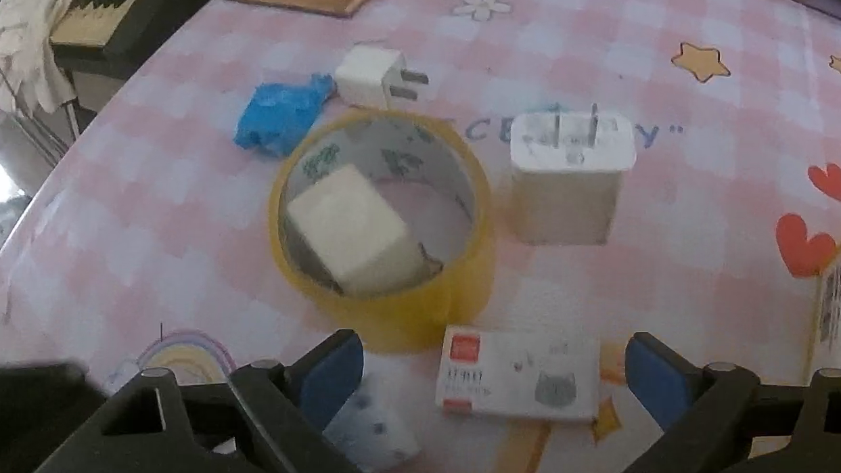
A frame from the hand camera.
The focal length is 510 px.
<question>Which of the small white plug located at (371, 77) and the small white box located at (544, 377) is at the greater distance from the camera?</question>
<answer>small white plug</answer>
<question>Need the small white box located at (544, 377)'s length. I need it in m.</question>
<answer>0.058</answer>
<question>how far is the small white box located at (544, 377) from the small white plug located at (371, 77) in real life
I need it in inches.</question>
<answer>6.6</answer>
